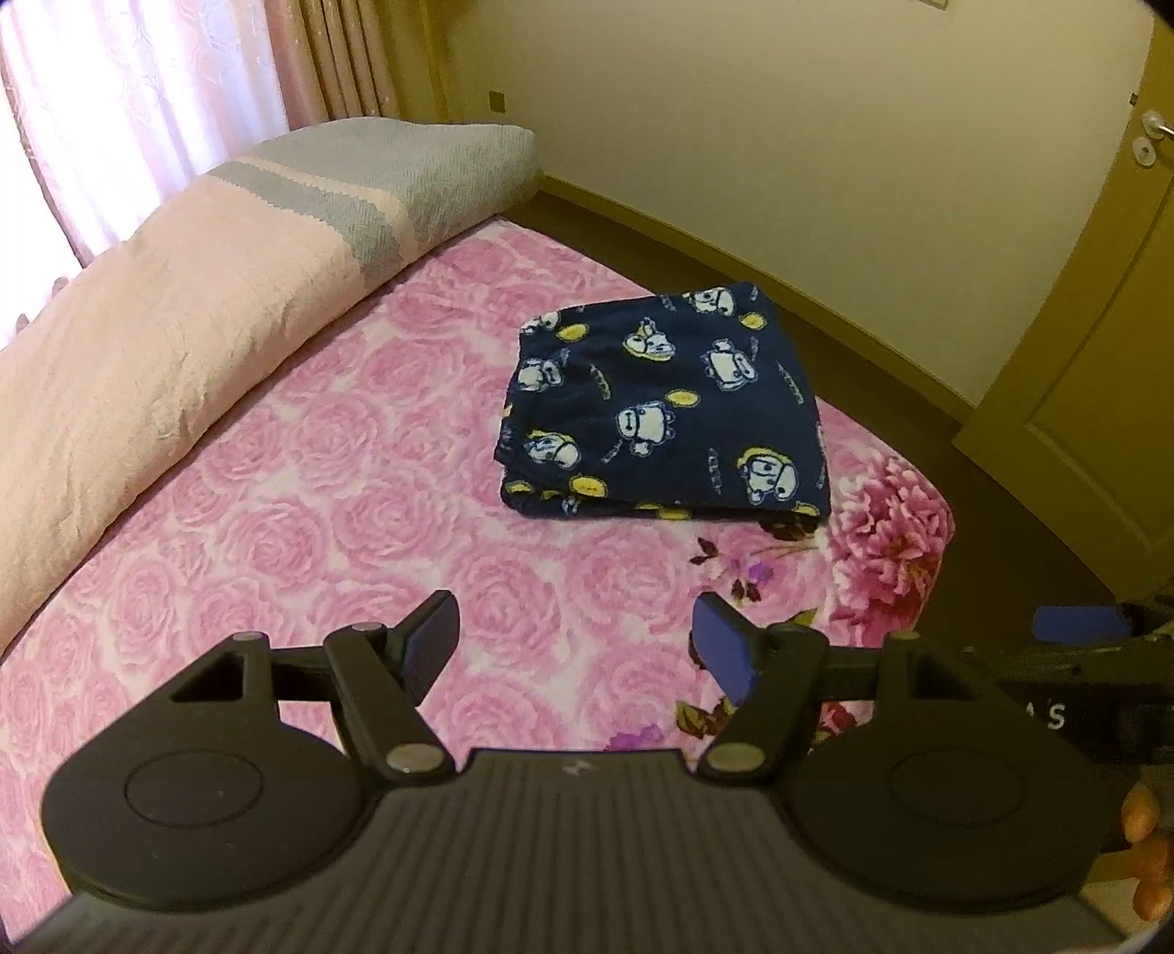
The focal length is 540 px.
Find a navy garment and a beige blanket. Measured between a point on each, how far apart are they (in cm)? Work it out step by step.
Navy garment: at (662, 405), depth: about 51.3 cm
Beige blanket: at (161, 336), depth: about 58.2 cm
Gap in the image plane: about 68.0 cm
Depth gap = 58.2 - 51.3 = 6.9 cm
Total distance = sqrt(gap in the image plane^2 + depth gap^2) = sqrt(68.0^2 + 6.9^2) = 68.3 cm
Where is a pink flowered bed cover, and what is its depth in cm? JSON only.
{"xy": [344, 492], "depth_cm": 55.9}
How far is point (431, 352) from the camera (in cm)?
66.3
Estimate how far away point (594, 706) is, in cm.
42.8
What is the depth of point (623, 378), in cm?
53.5
